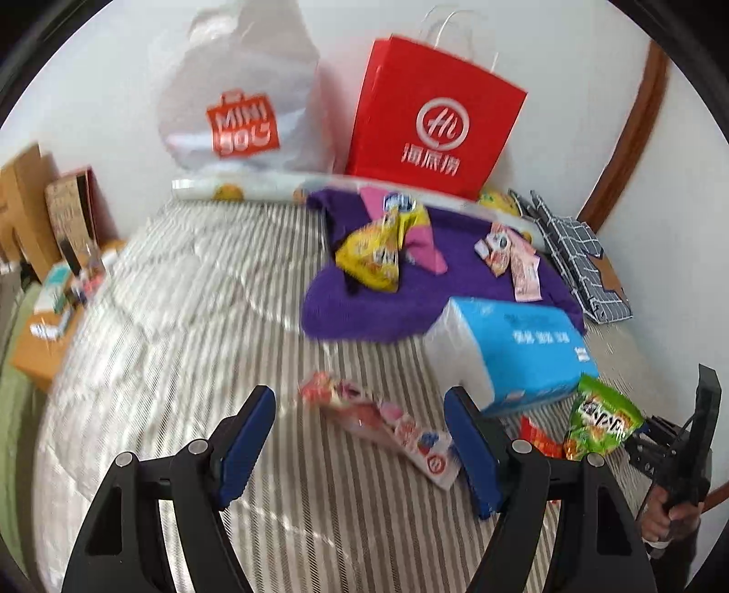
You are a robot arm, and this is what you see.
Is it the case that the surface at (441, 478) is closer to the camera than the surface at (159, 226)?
yes
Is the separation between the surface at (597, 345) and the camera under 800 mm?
yes
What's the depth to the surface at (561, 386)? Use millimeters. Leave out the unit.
173
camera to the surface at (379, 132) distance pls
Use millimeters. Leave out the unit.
344
